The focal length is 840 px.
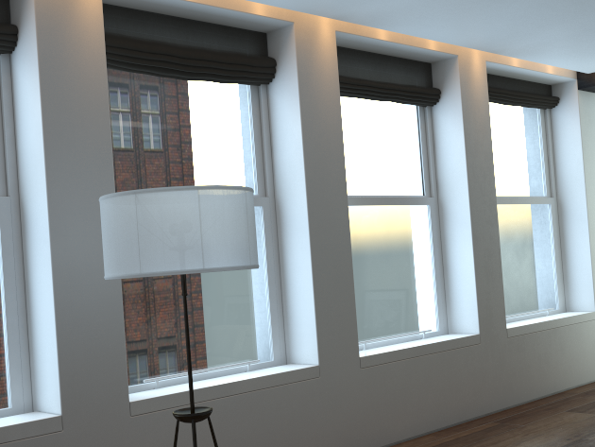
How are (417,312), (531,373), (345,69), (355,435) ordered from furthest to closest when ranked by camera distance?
(531,373)
(417,312)
(345,69)
(355,435)

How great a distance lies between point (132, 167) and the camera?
205 inches

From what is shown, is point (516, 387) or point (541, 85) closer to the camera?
point (516, 387)

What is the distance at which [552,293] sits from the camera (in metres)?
8.27

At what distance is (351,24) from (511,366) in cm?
321

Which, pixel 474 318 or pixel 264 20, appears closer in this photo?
pixel 264 20

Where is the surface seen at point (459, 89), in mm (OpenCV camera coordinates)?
(1353, -1119, 6958)

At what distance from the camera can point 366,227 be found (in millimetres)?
6528

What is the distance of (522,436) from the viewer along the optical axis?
597 centimetres

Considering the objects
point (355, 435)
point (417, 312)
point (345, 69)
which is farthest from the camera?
point (417, 312)

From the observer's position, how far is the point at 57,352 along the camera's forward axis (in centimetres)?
439

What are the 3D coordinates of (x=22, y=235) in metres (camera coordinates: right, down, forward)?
(-1.50, 0.07, 4.66)

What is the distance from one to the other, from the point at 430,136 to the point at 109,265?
161 inches

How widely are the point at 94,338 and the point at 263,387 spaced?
122cm

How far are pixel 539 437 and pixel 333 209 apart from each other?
220 cm

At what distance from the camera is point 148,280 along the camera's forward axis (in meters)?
5.18

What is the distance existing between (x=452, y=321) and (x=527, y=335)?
783mm

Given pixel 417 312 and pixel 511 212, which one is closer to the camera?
pixel 417 312

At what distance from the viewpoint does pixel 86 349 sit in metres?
4.49

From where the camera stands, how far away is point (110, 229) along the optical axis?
12.0 ft

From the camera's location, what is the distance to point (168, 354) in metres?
5.22

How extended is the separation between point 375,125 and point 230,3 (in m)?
1.84

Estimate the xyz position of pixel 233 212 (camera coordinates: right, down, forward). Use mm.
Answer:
(-276, -49, 3665)
